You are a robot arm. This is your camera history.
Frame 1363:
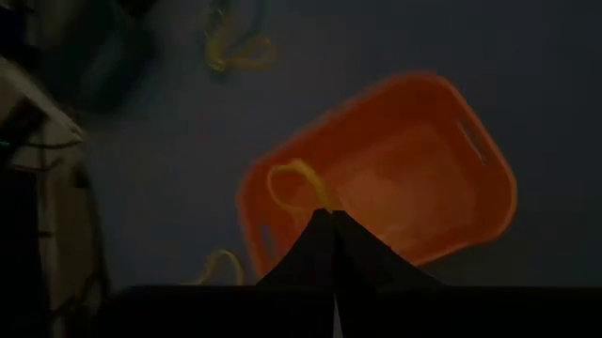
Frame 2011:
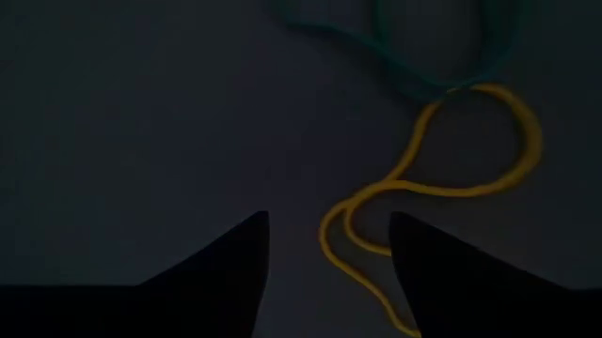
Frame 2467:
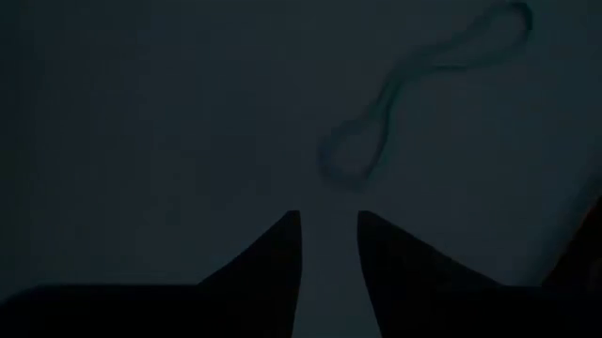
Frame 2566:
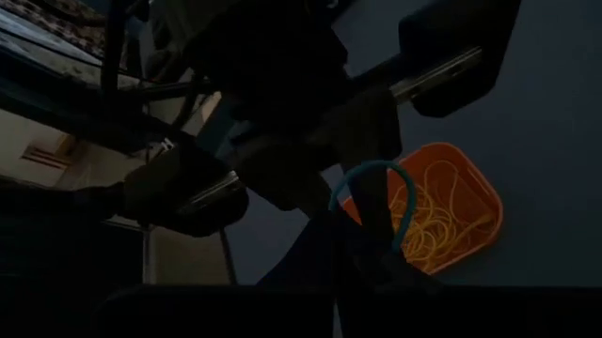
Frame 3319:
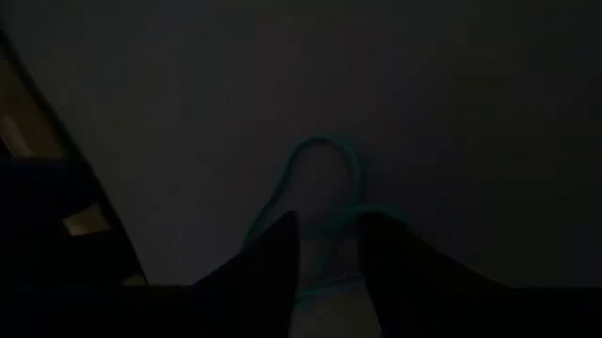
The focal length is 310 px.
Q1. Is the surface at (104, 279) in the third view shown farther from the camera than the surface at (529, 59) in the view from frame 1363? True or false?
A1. False.

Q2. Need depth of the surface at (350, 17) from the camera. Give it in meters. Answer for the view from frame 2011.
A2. About 0.096 m.

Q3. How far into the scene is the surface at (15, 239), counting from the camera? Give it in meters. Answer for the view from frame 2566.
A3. About 1.936 m.

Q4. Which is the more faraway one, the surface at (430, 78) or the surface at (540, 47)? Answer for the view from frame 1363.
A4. The surface at (540, 47).

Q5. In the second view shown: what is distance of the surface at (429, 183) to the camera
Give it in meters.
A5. About 0.111 m.

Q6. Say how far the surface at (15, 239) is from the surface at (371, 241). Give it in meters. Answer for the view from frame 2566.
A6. About 2.671 m.

